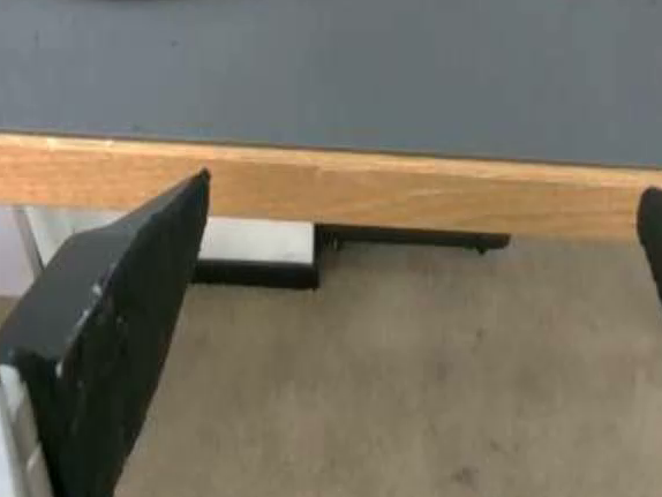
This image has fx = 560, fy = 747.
### Range to pixel (x=659, y=196) in centimetres? A rough figure will do.
11 cm

### What's the camera's distance to pixel (x=197, y=313) in centimetres? A rough figure will do.
113 cm

### Tell me the distance from the viewpoint to pixel (x=271, y=194). Give it in centimetres. A rough figure will do.
22 cm

### which is deeper pixel (x=108, y=88) or pixel (x=268, y=447)
pixel (x=268, y=447)

### depth from camera for pixel (x=411, y=253)
Give it in centimetres. A rough figure will do.
125 cm

### Estimate how far from the lens pixel (x=450, y=482) is. Give it in centimetres. A rough figure will do.
93 cm

